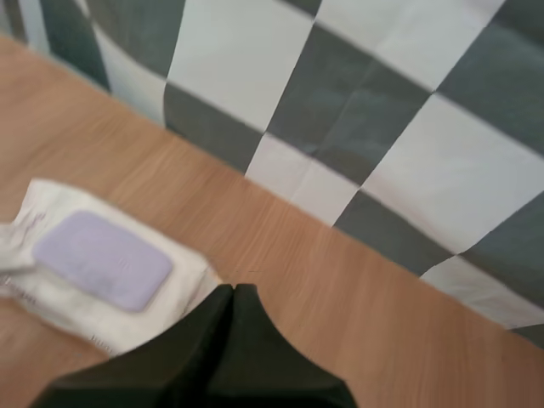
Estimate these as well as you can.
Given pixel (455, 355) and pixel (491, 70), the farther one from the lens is pixel (455, 355).
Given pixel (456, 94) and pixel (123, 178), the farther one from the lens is pixel (123, 178).
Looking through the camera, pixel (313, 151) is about 0.46 metres away.
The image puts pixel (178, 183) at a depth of 0.46 metres.
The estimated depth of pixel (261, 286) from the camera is 0.42 metres.
